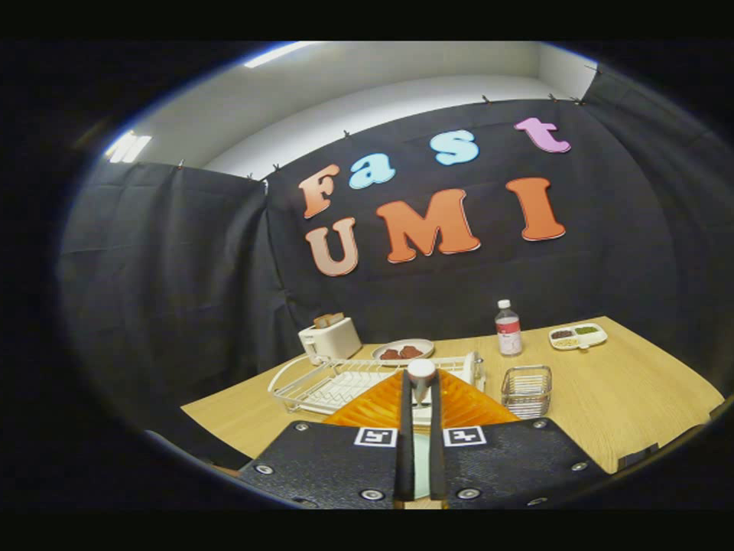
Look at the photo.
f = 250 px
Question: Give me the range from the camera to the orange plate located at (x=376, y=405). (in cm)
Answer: The depth is 9.7 cm.

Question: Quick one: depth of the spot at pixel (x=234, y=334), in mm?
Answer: 1100 mm from the camera.

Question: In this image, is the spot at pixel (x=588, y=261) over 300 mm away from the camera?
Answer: Yes

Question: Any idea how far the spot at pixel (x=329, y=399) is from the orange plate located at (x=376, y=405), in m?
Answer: It's about 0.535 m.

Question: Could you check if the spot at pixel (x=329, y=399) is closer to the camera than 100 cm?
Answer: Yes

